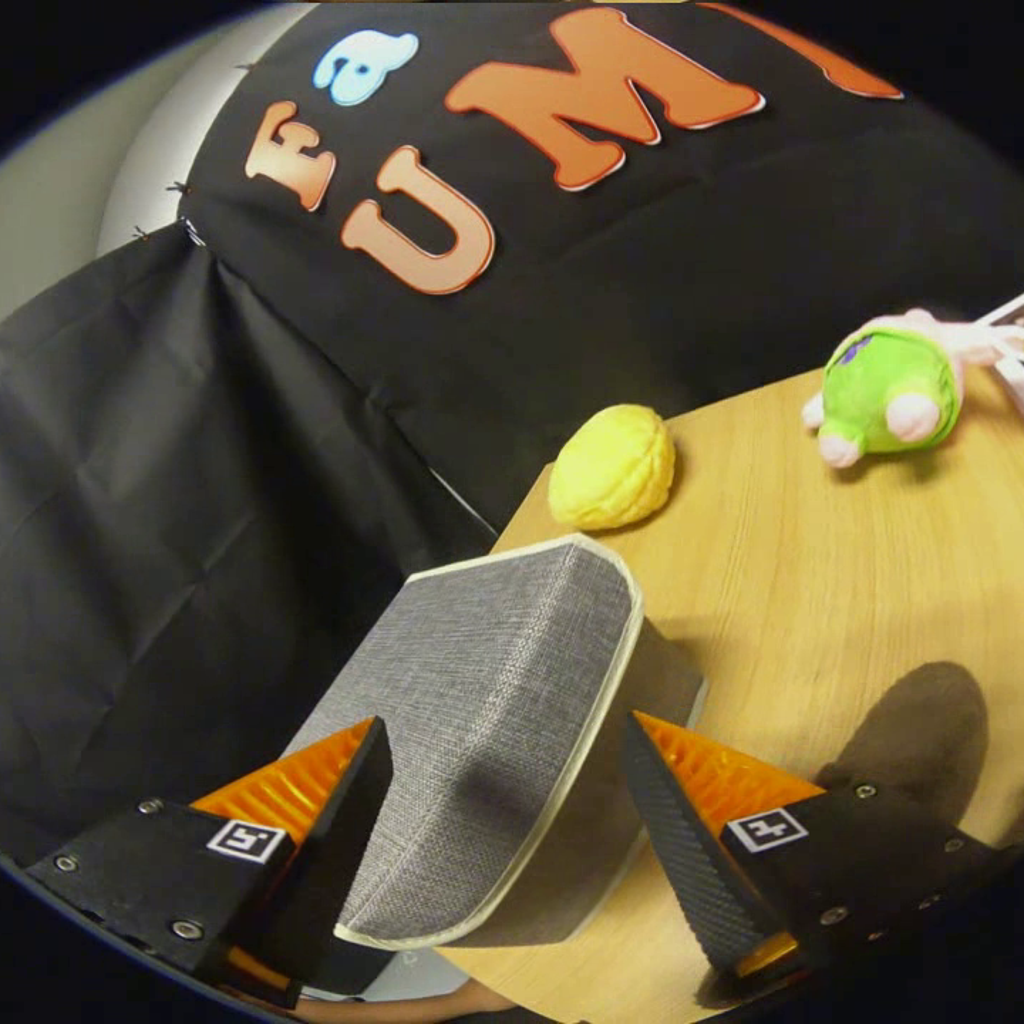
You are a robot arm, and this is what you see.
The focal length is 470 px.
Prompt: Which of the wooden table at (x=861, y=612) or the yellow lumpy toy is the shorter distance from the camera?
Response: the wooden table

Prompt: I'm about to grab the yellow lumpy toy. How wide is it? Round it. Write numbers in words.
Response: fifteen centimetres

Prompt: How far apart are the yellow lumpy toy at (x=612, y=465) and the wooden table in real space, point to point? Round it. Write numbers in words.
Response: twenty-nine centimetres

